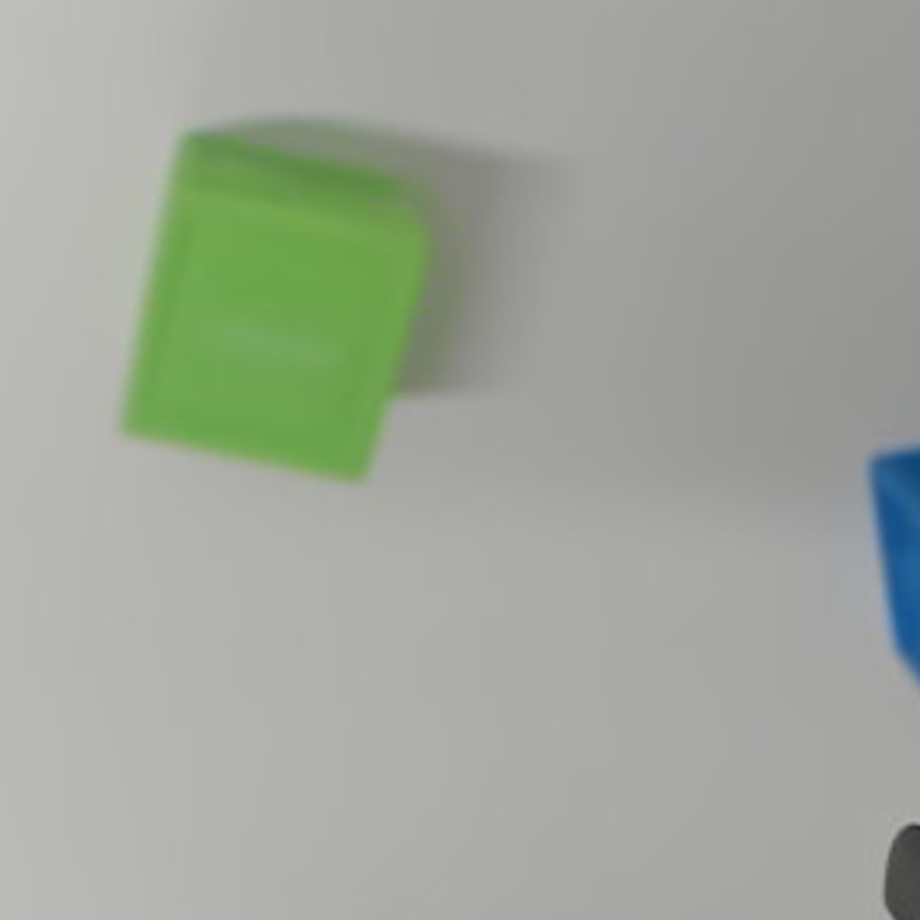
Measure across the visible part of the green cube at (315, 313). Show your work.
Physical span: about 5.4 cm
Edge pixels: (151, 279), (408, 333)
Apparent span = sqrt((408 - 151)^2 + (333 - 279)^2) = 263 px
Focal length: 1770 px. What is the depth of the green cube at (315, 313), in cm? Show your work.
Depth = focal length * physical span / apparent span = 1770 * 5.4 / 263 = 36.3 cm
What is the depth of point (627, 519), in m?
0.431
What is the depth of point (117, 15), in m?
0.396
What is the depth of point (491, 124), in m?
0.401
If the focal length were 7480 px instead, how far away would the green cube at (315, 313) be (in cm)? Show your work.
Depth = focal length * physical span / apparent span = 7480 * 5.4 / 263 = 153.6 cm
